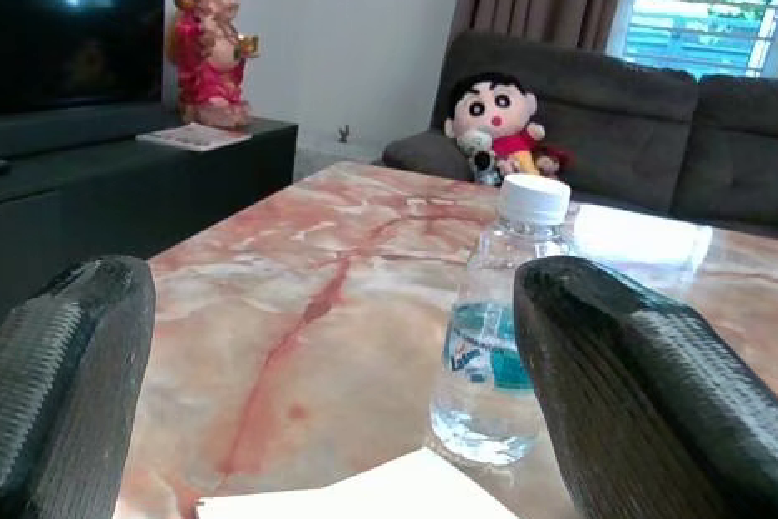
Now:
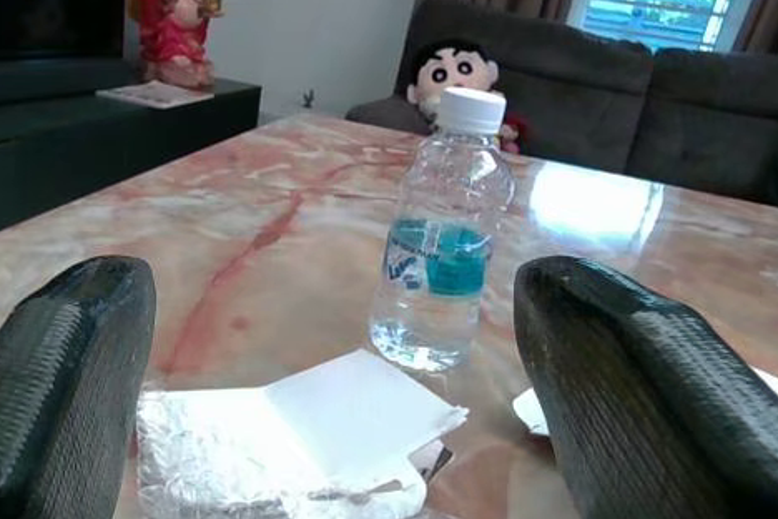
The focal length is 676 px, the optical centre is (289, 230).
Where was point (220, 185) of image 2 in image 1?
[266, 249]
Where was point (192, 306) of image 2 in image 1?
[247, 392]
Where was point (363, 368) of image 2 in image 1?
[428, 470]
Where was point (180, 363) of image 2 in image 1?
[238, 461]
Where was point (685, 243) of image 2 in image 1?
[752, 299]
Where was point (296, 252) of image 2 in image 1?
[348, 324]
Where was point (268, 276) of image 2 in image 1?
[321, 354]
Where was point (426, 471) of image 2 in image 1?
out of view
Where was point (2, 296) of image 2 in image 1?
hidden
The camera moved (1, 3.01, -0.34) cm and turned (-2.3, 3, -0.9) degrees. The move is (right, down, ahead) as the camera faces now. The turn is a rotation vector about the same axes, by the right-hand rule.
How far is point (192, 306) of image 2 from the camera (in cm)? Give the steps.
Match in image 1: (247, 392)
Lens distortion: small
Corrected for the turn = (247, 392) rotated by (2.3, -3, 0.9) degrees = (210, 363)
Parallax in y = 363 − 306 = 57 px
Pixels from centre = 363 − 230 = 133 px
Depth = (focal length × move down − pixels from centre × move ahead) / parallax = (676 × 3.01 − 133 × (-0.34)) / 57 = (2034.76 − (-45.22)) / 57 = 2079.98 / 57 = 36.5 cm
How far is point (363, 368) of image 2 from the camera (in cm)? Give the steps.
Match in image 1: (428, 470)
Lens distortion: small
Corrected for the turn = (428, 470) rotated by (2.3, -3, 0.9) degrees = (386, 440)
Parallax in y = 440 − 368 = 72 px
Pixels from centre = 440 − 230 = 210 px
Depth = (focal length × move down − pixels from centre × move ahead) / parallax = (676 × 3.01 − 210 × (-0.34)) / 72 = (2034.76 − (-71.4)) / 72 = 2106.16 / 72 = 29.3 cm
